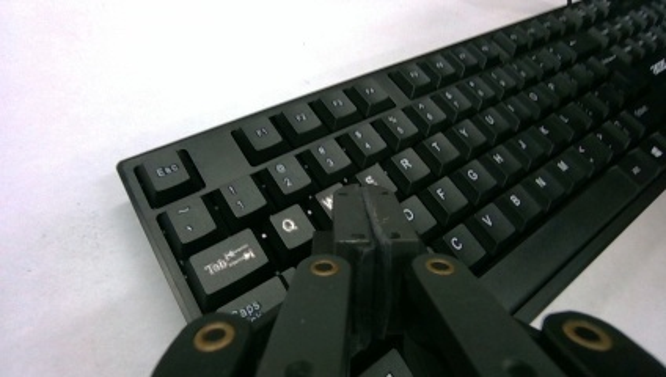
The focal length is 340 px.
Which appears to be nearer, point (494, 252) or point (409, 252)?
point (409, 252)

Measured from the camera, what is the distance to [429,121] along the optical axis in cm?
15.7

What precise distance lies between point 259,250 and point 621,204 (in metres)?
0.163

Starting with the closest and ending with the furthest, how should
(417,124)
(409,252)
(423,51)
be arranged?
1. (409,252)
2. (417,124)
3. (423,51)

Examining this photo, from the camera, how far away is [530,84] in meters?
0.192

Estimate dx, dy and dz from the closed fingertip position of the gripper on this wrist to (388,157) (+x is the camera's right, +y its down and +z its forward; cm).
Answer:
(1.4, -2.1, 3.2)

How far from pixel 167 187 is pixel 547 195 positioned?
0.154 m

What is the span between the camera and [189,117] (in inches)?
6.41

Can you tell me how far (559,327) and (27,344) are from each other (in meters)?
0.144

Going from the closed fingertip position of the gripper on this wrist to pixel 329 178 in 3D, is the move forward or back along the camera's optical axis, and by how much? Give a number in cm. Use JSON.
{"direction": "forward", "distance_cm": 1.9}

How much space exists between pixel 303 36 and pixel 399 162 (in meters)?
0.116

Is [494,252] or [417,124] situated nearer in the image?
[494,252]

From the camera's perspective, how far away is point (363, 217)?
0.087m

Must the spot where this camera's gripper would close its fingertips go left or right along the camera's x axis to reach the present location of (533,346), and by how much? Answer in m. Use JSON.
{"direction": "right", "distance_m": 0.019}

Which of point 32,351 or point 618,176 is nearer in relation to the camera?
point 32,351

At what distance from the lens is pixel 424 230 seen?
0.420 feet

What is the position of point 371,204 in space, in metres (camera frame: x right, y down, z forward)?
(0.010, 0.004, 0.090)

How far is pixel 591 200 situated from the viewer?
15.3 centimetres

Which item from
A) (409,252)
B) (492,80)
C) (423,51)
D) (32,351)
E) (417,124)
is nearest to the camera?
(409,252)

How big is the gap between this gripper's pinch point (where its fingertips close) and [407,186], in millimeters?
33

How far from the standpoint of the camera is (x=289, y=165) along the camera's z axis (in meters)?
0.131

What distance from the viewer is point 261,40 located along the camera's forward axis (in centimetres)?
20.1

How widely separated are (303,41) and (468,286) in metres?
0.185

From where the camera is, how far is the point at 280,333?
5.2 cm

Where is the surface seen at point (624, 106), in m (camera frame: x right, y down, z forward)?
(0.170, -0.049, 0.198)

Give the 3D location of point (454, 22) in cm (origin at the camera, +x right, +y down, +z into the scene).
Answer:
(8.9, -12.2, 24.8)

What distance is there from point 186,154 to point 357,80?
86 mm
